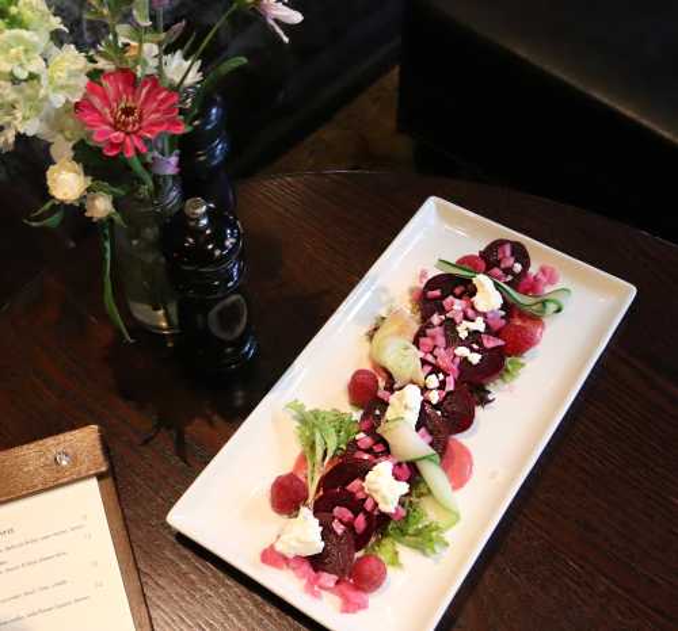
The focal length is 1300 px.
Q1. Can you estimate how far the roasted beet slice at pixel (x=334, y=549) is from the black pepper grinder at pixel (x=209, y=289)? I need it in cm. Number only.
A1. 17.3

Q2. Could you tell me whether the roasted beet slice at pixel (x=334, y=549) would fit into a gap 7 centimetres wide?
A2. yes

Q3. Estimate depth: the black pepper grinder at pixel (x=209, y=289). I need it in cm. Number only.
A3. 78.6

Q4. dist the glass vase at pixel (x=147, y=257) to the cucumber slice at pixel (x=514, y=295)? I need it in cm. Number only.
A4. 25.2

